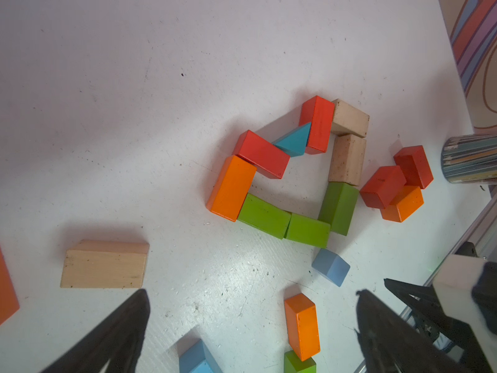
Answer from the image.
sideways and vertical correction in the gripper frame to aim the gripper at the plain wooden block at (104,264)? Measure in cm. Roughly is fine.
12 centimeters to the left, 5 centimeters down
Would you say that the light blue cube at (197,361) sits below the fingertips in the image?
yes
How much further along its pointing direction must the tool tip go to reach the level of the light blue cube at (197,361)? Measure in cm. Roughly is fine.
5 centimeters
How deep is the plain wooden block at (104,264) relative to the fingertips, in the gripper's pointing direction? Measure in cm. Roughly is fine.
6 centimeters
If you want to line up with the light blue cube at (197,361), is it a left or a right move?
left
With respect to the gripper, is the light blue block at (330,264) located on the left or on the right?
right
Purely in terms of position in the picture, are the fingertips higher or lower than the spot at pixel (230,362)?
higher
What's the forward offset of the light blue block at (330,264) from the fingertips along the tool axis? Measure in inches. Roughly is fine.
5 inches
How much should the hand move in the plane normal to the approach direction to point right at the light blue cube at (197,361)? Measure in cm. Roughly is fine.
5 centimeters to the left, 16 centimeters down
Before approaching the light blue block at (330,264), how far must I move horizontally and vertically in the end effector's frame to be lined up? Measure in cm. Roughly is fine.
10 centimeters to the right, 12 centimeters down
